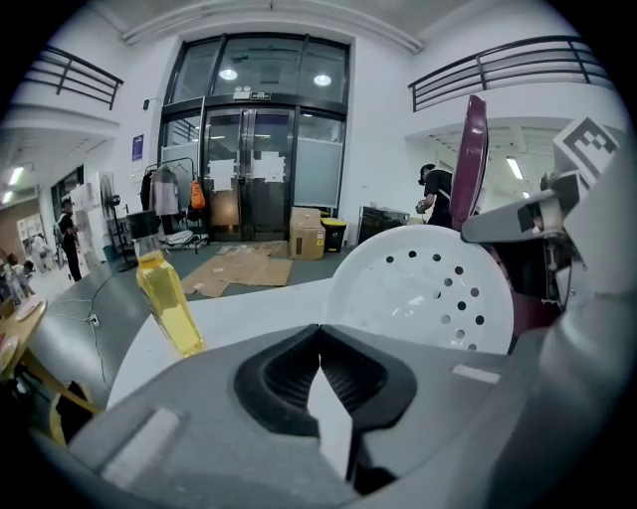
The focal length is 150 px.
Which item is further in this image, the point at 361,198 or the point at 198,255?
the point at 361,198

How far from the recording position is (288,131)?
212.2 cm

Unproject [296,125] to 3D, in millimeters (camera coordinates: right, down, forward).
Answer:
(-341, -2173, 2102)

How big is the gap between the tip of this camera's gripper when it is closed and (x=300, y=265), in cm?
189.8

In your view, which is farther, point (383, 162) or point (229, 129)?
point (383, 162)

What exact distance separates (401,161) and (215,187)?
3.488 metres

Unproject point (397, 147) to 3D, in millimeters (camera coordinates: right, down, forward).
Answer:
(1560, -2014, 2318)

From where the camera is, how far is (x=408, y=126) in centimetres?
211.9

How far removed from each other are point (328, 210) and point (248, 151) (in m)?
1.804

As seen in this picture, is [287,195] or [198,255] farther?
[287,195]

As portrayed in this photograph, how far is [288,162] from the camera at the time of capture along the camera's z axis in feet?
7.655

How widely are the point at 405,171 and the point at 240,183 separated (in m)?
3.135

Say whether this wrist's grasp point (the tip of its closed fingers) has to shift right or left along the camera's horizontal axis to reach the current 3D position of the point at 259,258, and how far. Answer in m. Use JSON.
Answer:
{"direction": "left", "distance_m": 0.818}

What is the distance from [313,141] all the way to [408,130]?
1.891 meters

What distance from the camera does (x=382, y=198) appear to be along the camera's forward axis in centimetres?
265.9

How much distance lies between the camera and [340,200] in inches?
106.56

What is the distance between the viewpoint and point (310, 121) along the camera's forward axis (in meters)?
2.135

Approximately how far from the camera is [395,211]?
2013mm

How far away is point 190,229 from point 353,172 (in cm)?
316.2

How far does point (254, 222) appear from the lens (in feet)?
8.514

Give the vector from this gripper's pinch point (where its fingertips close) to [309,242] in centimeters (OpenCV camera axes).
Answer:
(-10.7, -19.9, 197.3)

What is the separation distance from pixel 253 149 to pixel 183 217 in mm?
1798

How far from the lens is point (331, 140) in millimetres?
2347

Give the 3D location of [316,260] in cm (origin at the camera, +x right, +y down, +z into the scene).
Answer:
(-0.2, 12.5, 217.6)

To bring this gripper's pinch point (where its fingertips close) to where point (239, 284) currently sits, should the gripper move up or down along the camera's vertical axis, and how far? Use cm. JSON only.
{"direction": "down", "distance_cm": 29.0}
